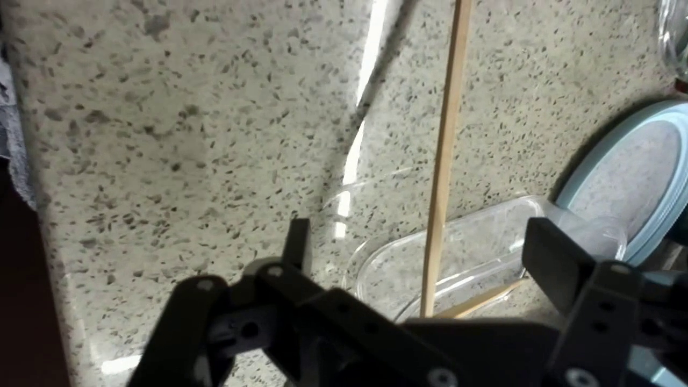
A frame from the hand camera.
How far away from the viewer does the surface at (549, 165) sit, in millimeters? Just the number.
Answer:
288
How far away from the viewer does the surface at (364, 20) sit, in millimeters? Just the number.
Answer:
180
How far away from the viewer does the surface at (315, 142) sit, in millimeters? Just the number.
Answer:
195
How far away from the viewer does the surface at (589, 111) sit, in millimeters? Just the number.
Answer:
282
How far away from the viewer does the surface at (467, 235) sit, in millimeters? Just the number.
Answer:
281
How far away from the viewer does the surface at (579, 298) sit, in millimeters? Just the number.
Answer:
96
